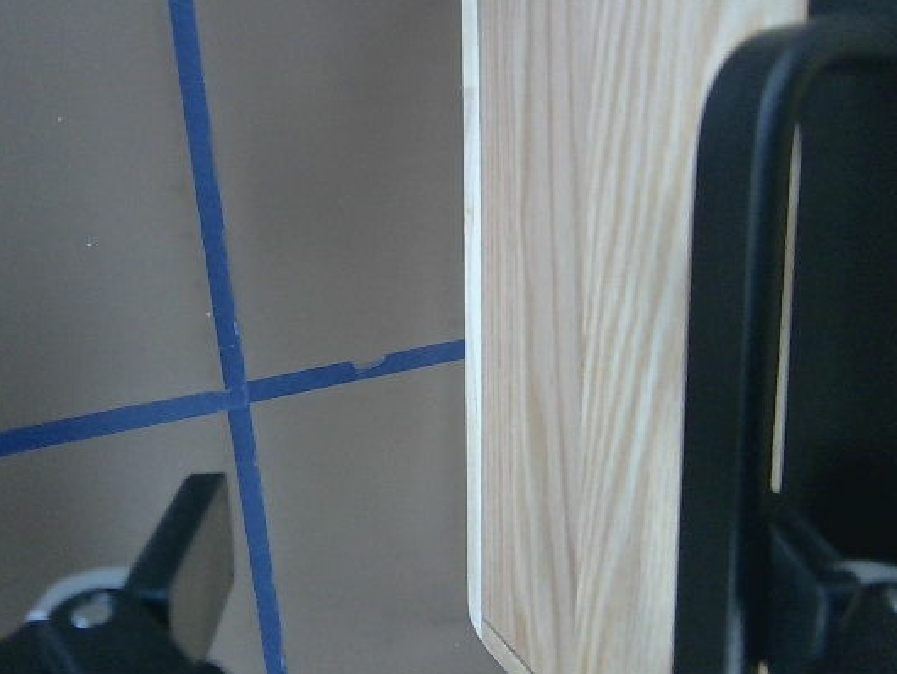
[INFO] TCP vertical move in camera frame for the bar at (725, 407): Up
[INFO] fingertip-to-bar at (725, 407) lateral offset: Right 39 millimetres
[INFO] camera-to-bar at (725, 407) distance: 125 millimetres
